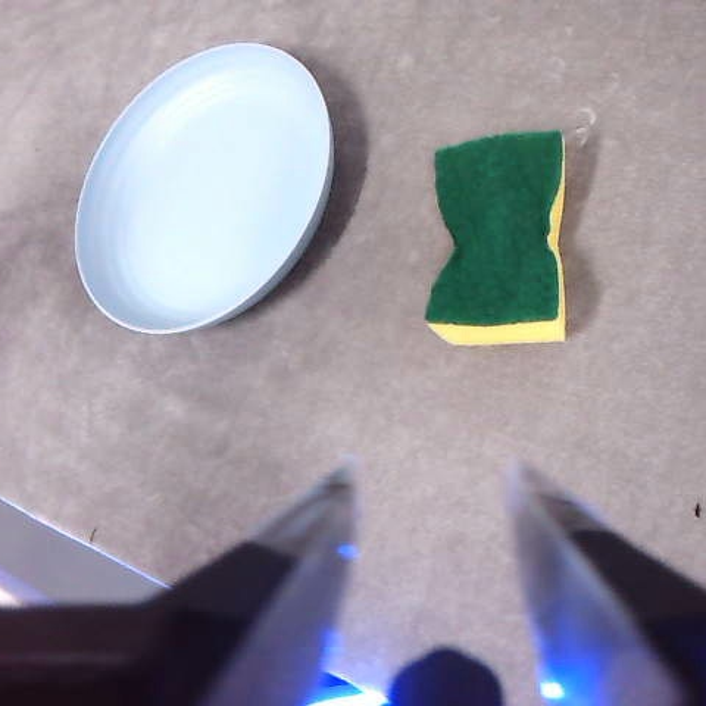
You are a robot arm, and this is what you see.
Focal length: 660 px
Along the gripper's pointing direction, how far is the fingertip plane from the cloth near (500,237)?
approximately 20.2 cm
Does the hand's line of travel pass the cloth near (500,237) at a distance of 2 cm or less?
no
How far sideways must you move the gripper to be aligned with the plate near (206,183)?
15.1 cm to the left
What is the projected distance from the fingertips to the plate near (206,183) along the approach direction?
approximately 33.8 cm
